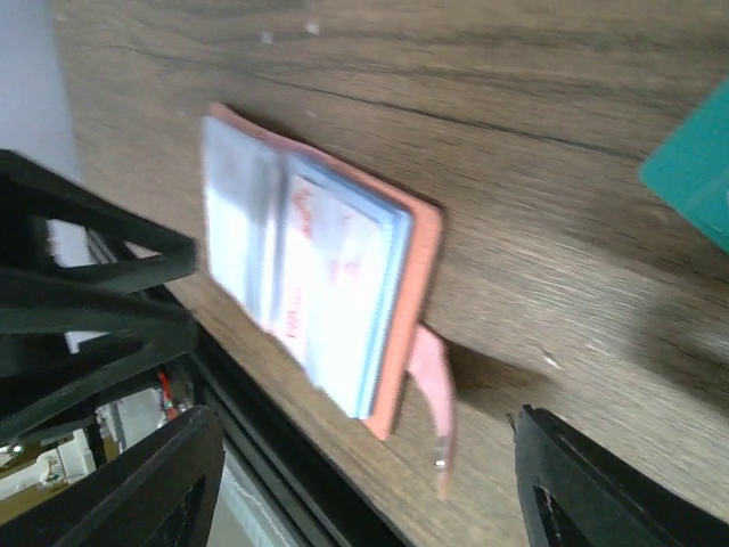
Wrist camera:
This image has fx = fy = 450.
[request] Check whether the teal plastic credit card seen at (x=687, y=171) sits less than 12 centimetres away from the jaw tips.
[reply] Yes
